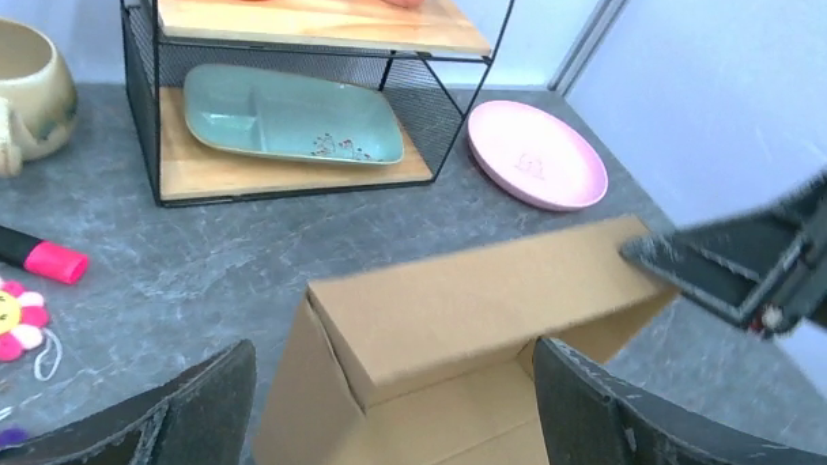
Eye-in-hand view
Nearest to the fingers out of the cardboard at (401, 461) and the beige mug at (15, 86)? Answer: The cardboard.
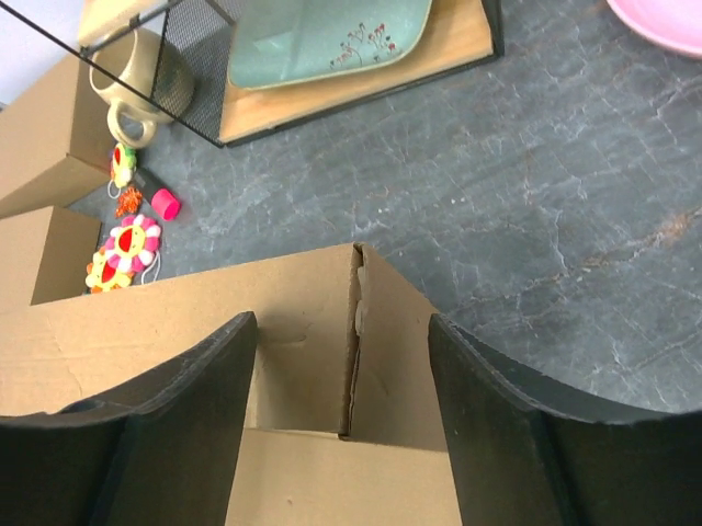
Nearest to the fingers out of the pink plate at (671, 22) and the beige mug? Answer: The pink plate.
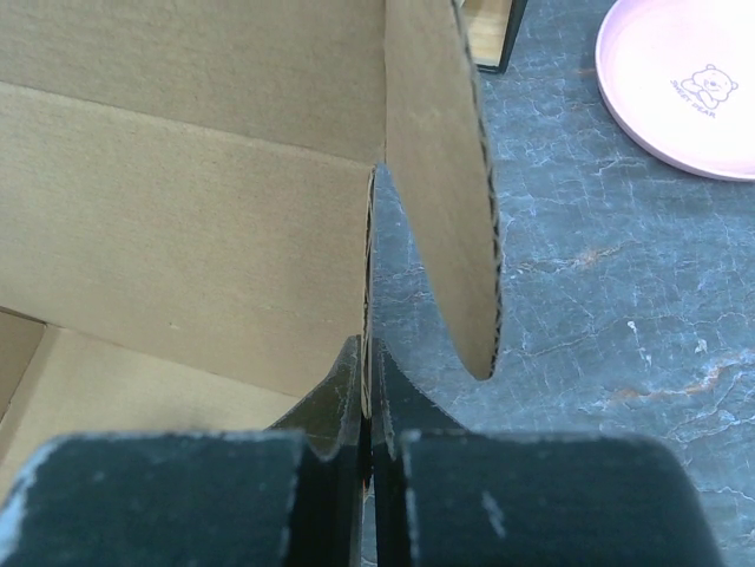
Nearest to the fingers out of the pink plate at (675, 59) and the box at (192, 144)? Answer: The box.
